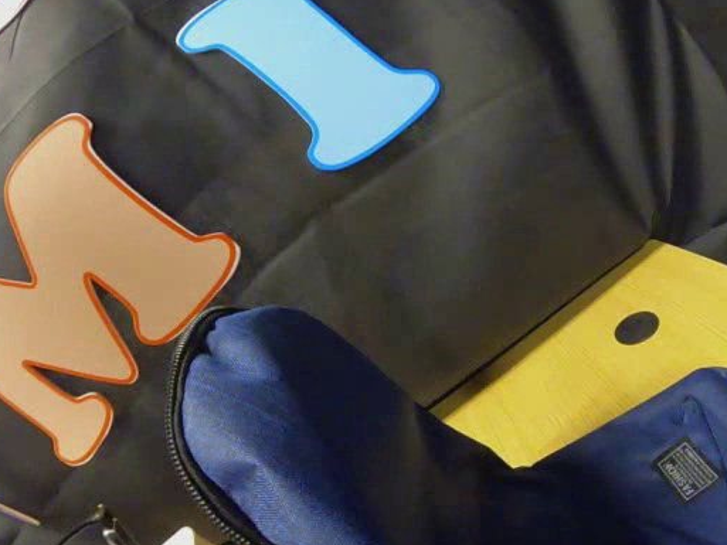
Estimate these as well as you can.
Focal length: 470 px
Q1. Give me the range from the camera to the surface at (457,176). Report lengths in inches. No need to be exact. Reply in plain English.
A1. That's 18 inches.

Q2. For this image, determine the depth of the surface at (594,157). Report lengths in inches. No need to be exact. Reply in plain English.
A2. Roughly 18 inches from the viewpoint.

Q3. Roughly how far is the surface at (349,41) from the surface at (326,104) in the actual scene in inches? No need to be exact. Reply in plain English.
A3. Roughly 4 inches.

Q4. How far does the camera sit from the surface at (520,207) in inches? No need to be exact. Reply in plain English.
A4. The camera is 18 inches from the surface at (520,207).

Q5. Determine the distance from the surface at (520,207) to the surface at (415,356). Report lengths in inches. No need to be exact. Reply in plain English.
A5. It comes to 8 inches.

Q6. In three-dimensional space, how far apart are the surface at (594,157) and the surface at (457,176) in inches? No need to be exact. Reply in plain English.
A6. Around 7 inches, point to point.

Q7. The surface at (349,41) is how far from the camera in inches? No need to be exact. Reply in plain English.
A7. About 17 inches.

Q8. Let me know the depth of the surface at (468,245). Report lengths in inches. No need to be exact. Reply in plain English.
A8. The surface at (468,245) sits about 18 inches away.

